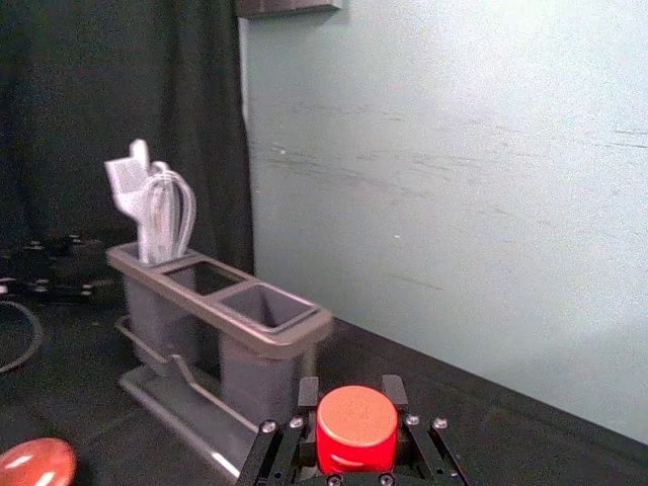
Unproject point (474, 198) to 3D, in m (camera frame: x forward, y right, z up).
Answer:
(0.740, 0.281, 0.084)

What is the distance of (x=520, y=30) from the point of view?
2.049 ft

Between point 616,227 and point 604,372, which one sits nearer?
point 616,227

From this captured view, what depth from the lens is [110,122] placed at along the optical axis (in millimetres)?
856

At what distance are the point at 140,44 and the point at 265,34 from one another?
0.898ft

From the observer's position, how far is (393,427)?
0.381 feet

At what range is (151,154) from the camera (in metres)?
0.932

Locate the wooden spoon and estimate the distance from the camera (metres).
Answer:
(37, 464), 0.316 metres

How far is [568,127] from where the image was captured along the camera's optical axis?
62.2 centimetres

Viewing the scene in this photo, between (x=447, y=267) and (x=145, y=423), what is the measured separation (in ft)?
2.004

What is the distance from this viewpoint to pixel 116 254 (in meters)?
0.372

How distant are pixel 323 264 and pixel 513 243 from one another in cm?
45.0

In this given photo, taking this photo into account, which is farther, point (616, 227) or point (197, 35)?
point (197, 35)

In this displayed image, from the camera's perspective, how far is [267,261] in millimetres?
1127

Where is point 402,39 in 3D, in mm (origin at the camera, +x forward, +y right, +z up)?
(737, 147, 380)

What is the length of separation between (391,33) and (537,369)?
693 millimetres

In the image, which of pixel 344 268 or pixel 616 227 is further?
pixel 344 268

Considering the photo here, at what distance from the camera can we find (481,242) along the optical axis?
0.752 m
